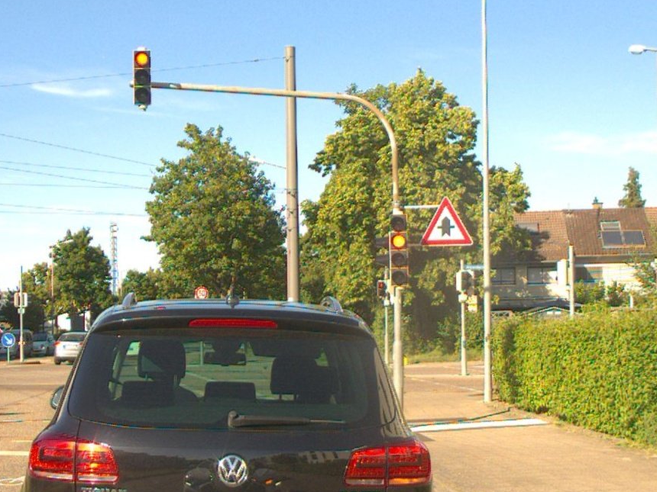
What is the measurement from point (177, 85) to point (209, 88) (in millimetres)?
513

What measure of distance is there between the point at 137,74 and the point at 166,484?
15.3 m

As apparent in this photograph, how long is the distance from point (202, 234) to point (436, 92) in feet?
61.9

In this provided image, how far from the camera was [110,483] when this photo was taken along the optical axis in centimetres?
461

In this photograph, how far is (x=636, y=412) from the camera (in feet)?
50.6

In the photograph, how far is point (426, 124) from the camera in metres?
51.1

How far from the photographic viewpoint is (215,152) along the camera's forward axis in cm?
6643

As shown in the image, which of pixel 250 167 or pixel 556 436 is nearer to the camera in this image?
pixel 556 436

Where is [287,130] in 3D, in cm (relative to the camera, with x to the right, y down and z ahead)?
(-173, -463, 5213)

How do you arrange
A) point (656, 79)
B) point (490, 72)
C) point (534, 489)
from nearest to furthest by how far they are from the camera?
point (534, 489)
point (490, 72)
point (656, 79)

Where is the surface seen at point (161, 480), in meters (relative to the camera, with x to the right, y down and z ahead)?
(-0.63, 0.85, 4.60)

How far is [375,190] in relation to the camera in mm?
50212

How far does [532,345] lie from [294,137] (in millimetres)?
32328

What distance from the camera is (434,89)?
53.1 metres

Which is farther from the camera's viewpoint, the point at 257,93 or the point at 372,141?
the point at 372,141

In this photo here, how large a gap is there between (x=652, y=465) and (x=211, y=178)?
185ft

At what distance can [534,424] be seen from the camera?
62.0 ft

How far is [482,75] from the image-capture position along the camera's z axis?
79.2ft

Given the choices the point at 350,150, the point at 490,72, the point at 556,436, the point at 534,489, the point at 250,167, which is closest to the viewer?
the point at 534,489

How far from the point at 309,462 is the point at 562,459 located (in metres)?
9.59

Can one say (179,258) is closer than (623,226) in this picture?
Yes

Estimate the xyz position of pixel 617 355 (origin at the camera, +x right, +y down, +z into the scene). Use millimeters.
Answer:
(3708, 1352, 16048)

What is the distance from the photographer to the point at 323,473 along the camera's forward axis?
4.61 m
